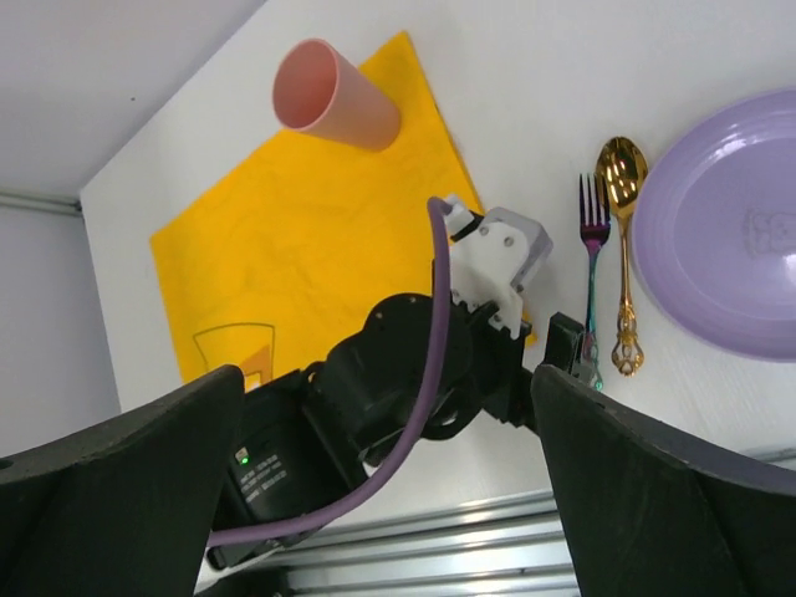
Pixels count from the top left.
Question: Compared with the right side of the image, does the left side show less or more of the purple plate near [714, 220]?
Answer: less

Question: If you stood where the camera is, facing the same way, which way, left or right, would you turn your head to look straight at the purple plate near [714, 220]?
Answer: right

